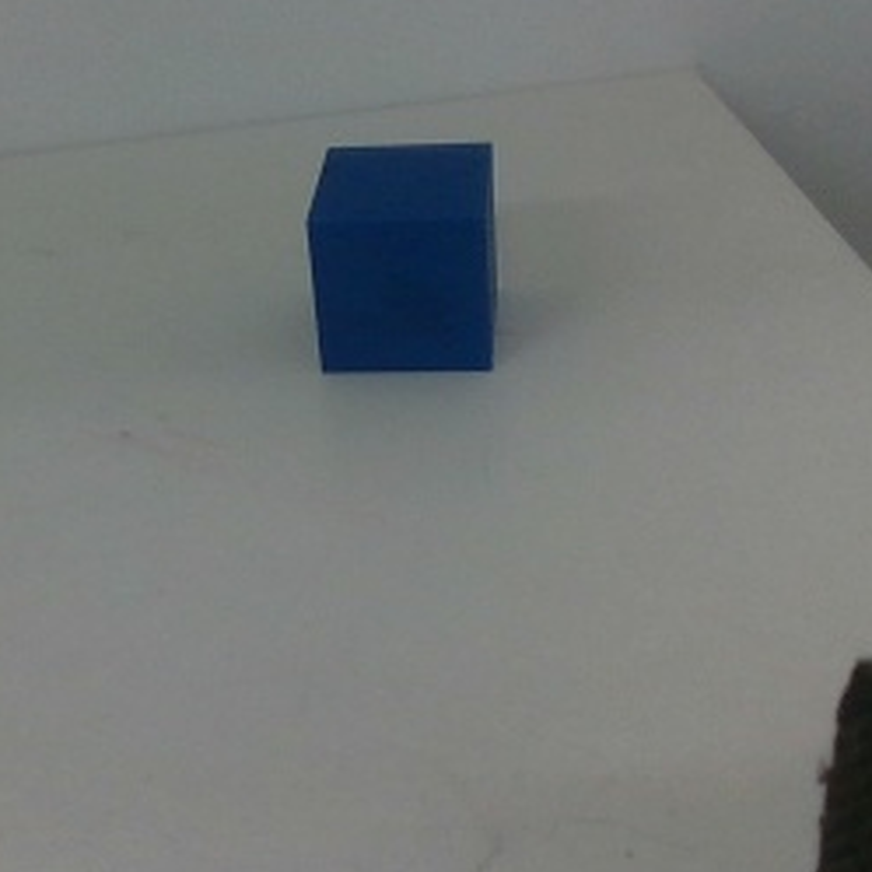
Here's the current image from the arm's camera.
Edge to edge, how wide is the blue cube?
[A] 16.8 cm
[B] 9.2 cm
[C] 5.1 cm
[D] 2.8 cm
[C]
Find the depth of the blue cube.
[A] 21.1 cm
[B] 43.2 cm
[B]
